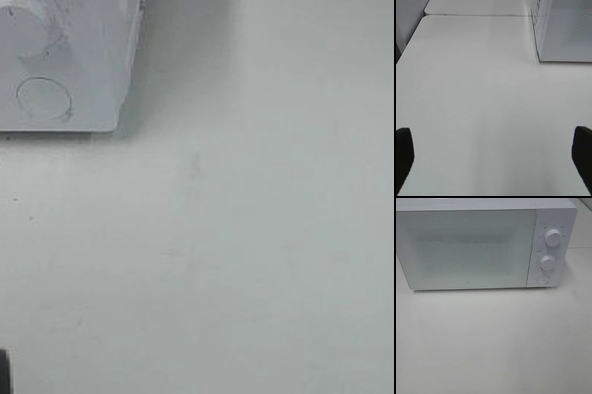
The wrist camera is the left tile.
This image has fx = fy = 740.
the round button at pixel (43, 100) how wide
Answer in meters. 0.034 m
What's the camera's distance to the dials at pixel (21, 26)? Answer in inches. 17.2 in
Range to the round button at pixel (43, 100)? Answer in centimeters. 49.5 cm
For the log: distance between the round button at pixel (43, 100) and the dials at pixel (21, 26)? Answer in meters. 0.068 m
